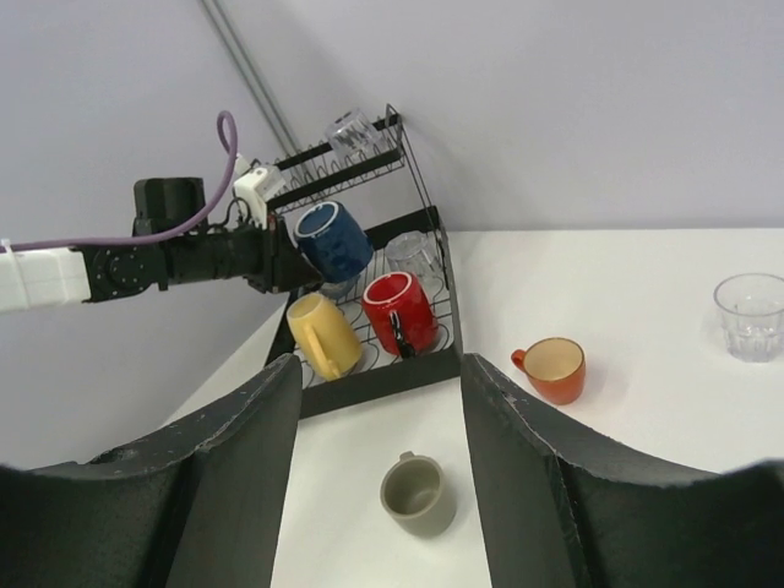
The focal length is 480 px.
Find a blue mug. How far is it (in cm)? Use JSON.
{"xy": [327, 233], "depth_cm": 63.1}
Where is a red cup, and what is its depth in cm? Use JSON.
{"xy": [396, 305], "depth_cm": 61.6}
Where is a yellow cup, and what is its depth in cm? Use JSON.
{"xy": [331, 346], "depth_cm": 66.0}
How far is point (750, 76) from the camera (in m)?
0.525
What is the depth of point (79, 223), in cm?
74.8
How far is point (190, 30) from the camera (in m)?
0.856
